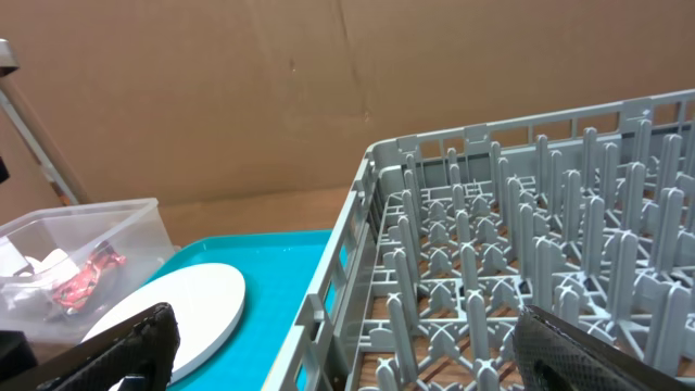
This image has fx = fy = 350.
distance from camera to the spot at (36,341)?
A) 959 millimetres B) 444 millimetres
B
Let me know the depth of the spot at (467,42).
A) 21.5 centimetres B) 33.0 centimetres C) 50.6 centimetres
C
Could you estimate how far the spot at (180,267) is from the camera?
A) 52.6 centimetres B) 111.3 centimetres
A
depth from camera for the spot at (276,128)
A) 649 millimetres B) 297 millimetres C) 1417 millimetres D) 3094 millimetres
A
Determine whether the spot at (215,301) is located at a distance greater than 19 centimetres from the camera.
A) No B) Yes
B
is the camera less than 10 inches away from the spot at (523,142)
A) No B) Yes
A
